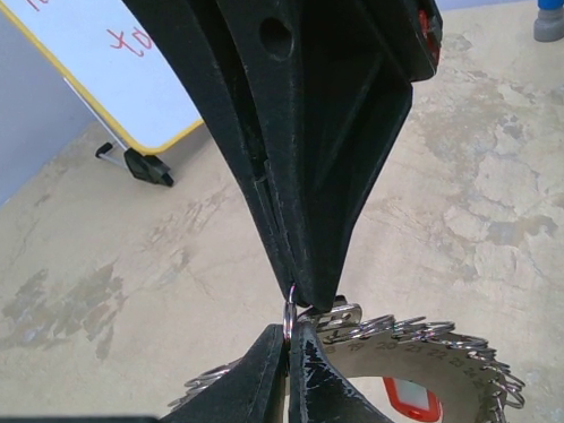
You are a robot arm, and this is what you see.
Between the red key tag located at <412, 398> and the image centre, which has the larger pixel x-coordinate, the centre or the object?
(1) the centre
(2) the object
2
To hide the disc located at <446, 361>, which half of the photo should you cover, the right or left?
(1) left
(2) right
2
